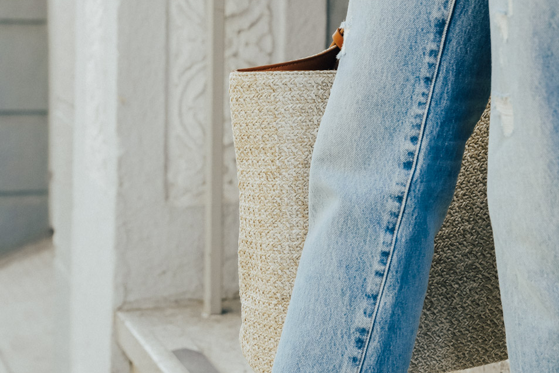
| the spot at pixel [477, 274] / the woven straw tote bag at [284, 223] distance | 0.7 feet |
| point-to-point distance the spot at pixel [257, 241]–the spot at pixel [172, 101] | 3.0 feet |
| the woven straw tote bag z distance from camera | 5.1 feet |
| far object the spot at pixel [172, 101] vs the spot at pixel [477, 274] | the spot at pixel [172, 101] |
